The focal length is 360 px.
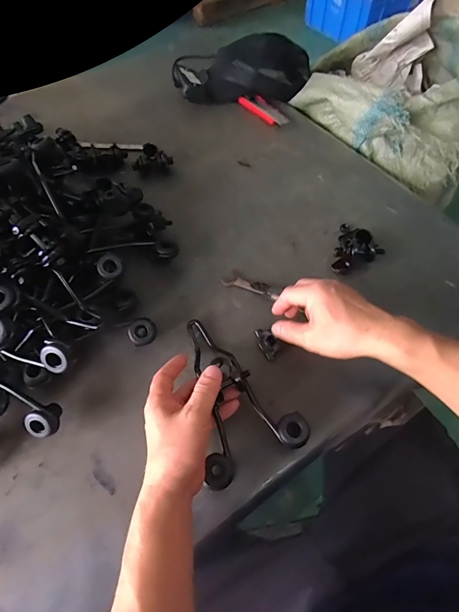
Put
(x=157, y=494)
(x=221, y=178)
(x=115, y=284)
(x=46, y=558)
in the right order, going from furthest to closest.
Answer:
(x=221, y=178), (x=115, y=284), (x=46, y=558), (x=157, y=494)

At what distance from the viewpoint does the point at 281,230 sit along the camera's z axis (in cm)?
57.4

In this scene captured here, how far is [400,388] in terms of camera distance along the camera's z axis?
433 mm

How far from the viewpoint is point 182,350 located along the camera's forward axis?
458 mm

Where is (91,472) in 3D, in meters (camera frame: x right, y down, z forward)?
(-0.151, 0.182, 0.391)

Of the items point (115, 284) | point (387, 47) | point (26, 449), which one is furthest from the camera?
point (387, 47)

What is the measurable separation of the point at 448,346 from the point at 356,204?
1.063ft

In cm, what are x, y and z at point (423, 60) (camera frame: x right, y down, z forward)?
(47.9, -60.6, 88.4)

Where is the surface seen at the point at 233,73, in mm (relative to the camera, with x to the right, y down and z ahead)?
(8, -466, 719)

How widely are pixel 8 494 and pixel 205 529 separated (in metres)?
0.213

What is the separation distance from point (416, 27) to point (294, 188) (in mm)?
488

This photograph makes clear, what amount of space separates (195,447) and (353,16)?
2.792 meters

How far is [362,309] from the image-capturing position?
1.192 feet

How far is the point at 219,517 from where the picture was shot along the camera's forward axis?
368 millimetres

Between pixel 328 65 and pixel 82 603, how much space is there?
3.746 feet

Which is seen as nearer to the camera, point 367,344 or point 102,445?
point 367,344

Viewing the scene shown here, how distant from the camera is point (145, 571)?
0.270 m

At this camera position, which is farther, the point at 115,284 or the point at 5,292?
the point at 115,284

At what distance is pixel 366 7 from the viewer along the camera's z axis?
2066 mm

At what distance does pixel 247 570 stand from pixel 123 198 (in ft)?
1.669

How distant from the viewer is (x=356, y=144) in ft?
2.232

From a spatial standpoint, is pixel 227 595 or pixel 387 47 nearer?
pixel 227 595

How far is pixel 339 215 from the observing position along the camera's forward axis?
1.889 ft
